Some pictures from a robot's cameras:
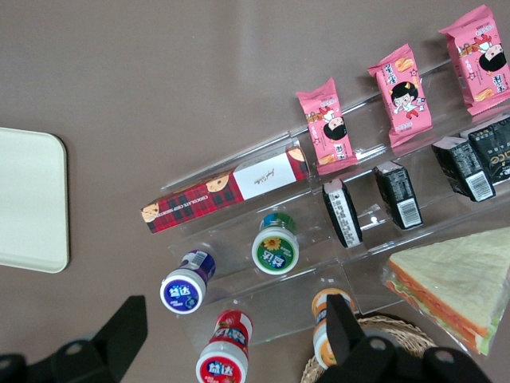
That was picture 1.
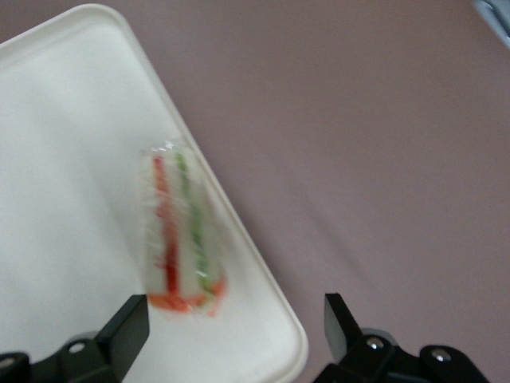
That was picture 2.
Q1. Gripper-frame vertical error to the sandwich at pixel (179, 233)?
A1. 0.3 inches up

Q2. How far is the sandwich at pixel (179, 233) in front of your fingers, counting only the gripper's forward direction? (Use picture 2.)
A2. 3.7 inches

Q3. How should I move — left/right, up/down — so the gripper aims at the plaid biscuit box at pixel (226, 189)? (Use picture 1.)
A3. 1.3 inches left / 0.9 inches up

